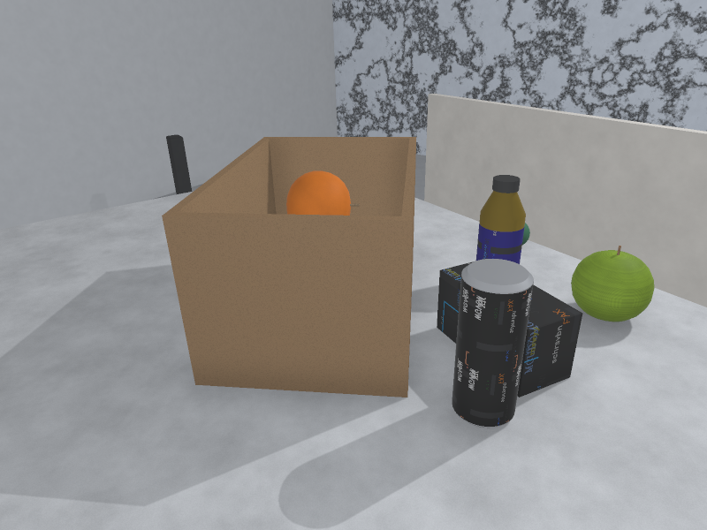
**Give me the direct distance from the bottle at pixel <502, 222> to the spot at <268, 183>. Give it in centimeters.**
30.1 centimeters

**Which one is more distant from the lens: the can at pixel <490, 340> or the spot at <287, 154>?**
the spot at <287, 154>

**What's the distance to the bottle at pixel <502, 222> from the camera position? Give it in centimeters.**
58.8 centimeters

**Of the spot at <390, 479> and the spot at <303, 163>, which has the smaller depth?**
the spot at <390, 479>

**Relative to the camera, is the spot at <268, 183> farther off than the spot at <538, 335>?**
yes

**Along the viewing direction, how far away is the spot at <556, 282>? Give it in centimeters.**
65.3 centimeters

